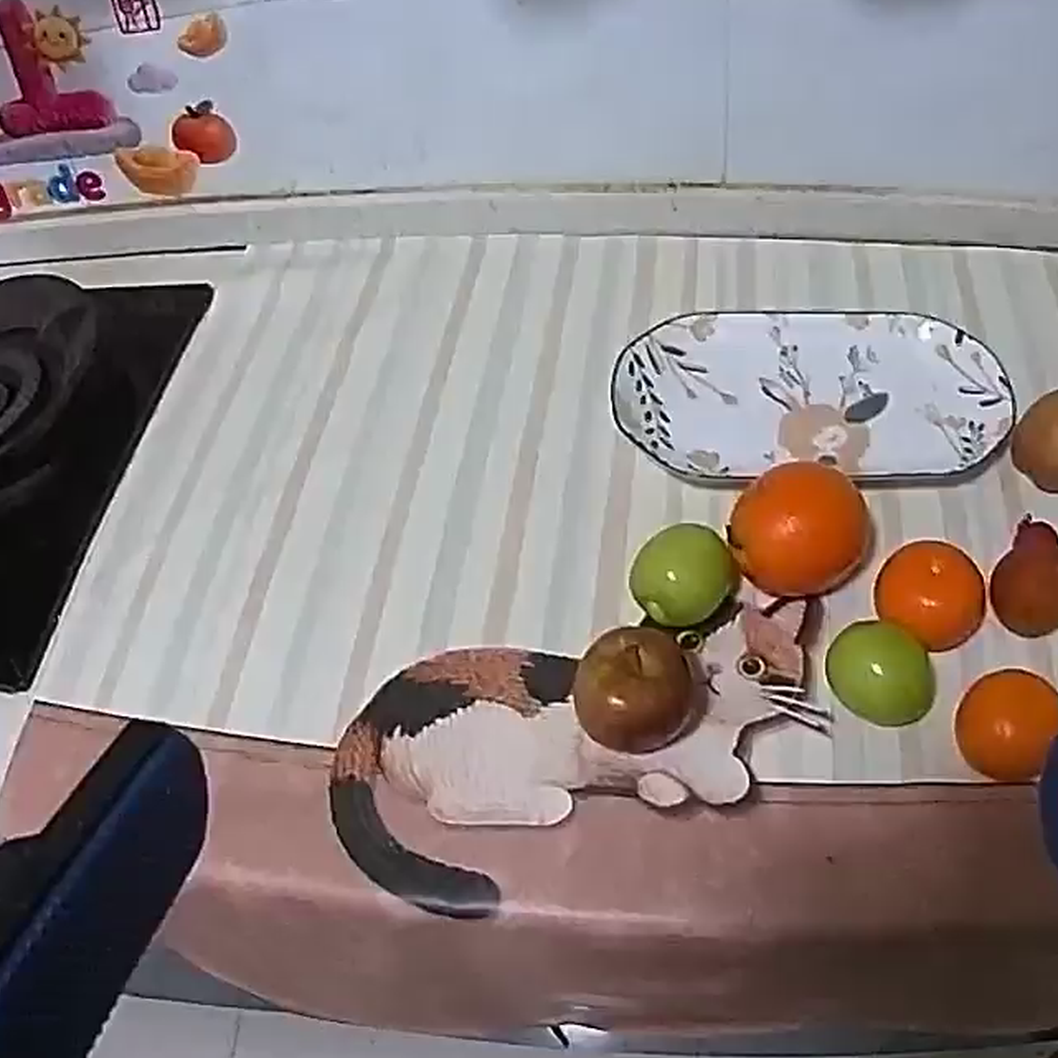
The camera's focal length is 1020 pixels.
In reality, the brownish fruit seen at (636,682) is 2.6 inches wide.
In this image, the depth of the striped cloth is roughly 27.2 inches.
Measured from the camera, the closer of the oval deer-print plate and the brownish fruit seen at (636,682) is the brownish fruit.
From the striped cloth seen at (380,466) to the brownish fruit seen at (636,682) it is 10.7 inches.
